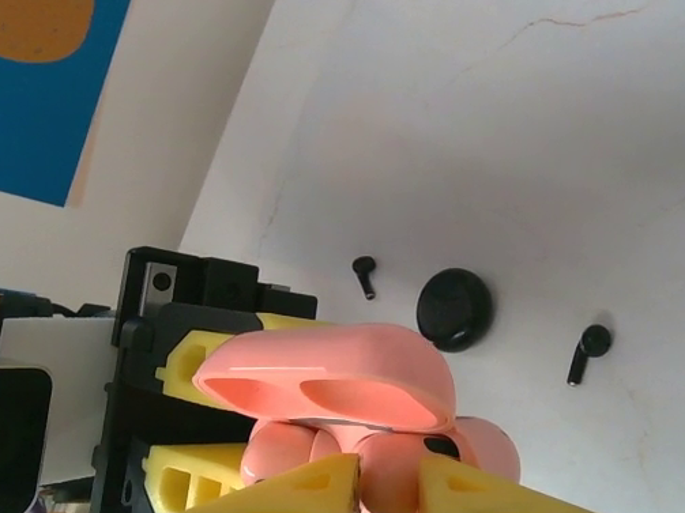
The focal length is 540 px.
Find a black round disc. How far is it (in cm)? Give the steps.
Pixel: (456, 305)
Opposite edges: (427, 283), (481, 336)
Size in pixels = sqrt((481 - 427)**2 + (336 - 283)**2) = 76 px
Actual size ~ 4.5 cm
Depth = focal length * actual size / size in pixels = 540 * 4.5 / 76 = 32.0 cm
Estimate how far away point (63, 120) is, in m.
0.617
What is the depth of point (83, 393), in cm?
17.2
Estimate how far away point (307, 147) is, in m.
0.496
